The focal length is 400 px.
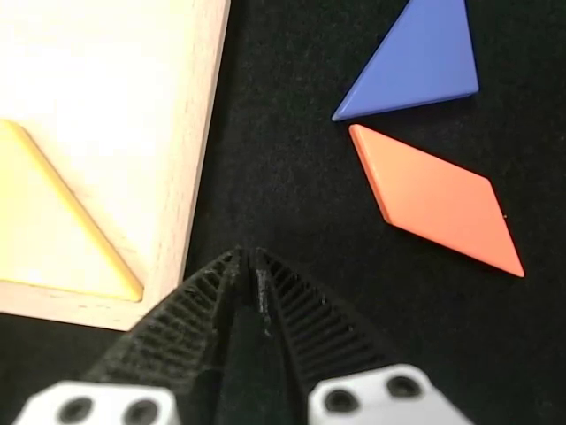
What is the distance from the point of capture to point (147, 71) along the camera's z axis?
13.6 cm

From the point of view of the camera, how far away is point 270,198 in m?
0.140

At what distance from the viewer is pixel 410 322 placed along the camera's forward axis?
0.144 meters

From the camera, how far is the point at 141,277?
136 mm

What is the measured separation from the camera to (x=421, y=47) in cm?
13.1

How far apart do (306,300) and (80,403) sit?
5.4 centimetres

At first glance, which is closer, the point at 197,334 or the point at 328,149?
the point at 197,334

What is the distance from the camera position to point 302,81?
139 millimetres

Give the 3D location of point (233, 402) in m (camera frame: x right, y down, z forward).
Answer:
(-0.021, 0.067, 0.141)

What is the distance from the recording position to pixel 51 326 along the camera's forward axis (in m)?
0.137

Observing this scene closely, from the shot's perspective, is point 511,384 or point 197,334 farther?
point 511,384

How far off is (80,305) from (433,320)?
122 millimetres

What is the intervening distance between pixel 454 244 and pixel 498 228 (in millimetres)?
17

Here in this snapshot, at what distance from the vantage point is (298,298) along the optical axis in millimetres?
106

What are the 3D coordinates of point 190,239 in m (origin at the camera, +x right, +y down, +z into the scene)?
(-0.036, 0.009, 0.139)

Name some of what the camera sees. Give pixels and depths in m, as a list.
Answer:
- orange parallelogram (438, 200): 0.135 m
- blue triangle (421, 57): 0.132 m

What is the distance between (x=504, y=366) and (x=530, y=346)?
0.012 m
